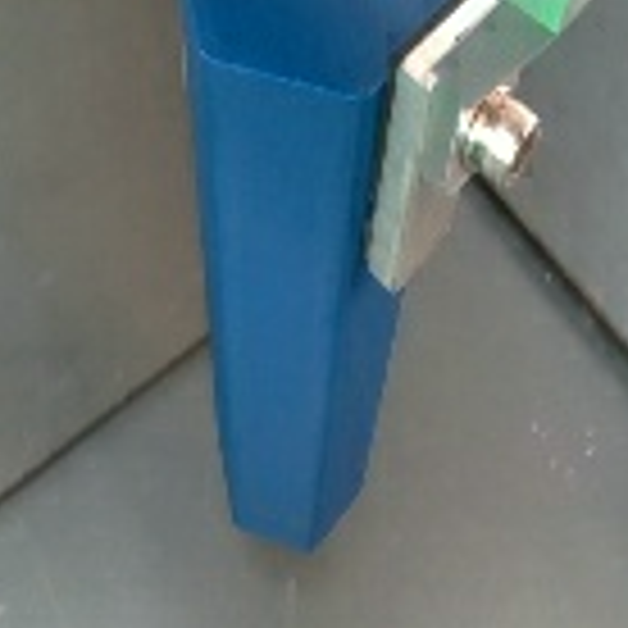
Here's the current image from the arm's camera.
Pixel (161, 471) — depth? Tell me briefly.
The camera is separated from pixel (161, 471) by 29.9 centimetres.

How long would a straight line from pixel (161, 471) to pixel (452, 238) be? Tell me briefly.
The distance of pixel (161, 471) from pixel (452, 238) is about 16.8 centimetres.

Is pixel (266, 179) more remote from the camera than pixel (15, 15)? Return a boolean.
false

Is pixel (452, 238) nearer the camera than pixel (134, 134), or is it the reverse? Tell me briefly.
Checking pixel (452, 238) against pixel (134, 134), the one with less depth is pixel (134, 134).

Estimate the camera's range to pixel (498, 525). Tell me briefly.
From where the picture was taken, pixel (498, 525) is about 30.4 centimetres away.

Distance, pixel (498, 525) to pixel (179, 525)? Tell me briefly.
From pixel (498, 525) to pixel (179, 525) it is 13.2 centimetres.

